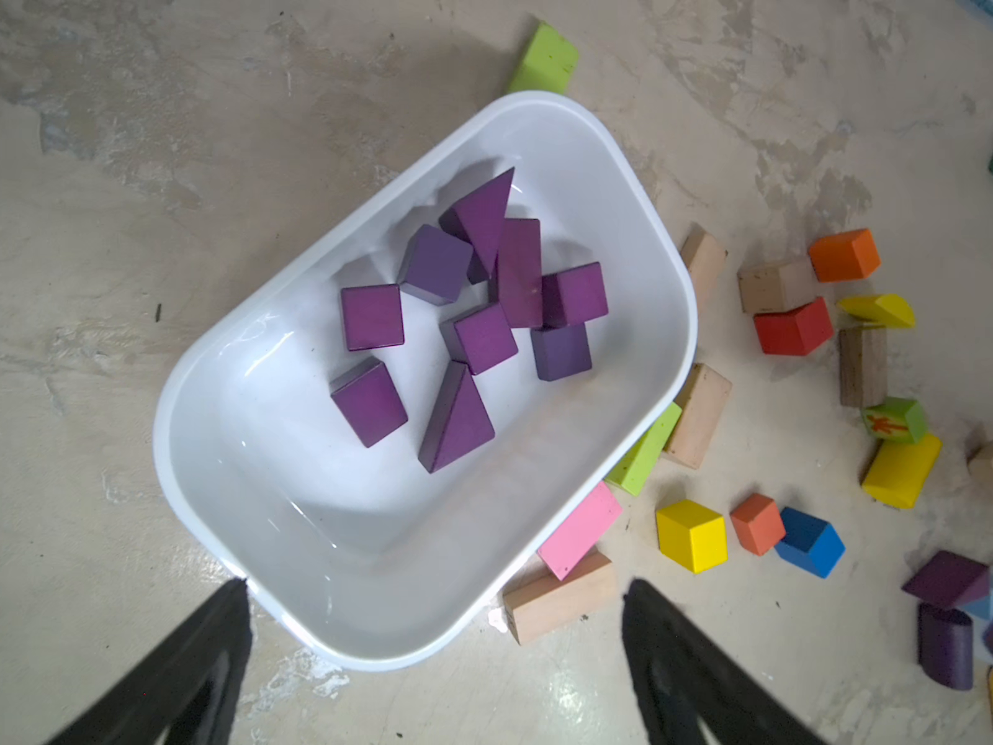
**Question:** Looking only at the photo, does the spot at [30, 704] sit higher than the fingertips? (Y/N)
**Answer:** N

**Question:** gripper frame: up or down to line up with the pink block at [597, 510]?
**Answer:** down

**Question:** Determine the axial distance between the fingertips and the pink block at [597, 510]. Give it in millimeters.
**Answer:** 134 millimeters

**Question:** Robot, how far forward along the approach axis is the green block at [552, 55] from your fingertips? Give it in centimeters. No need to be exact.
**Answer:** 22 centimeters

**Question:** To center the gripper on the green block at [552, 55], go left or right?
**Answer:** right

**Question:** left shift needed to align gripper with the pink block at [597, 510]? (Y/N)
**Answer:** N

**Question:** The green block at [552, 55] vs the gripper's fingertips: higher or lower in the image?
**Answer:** higher

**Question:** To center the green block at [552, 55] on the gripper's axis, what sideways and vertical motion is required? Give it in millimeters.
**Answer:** right by 65 millimeters / up by 127 millimeters

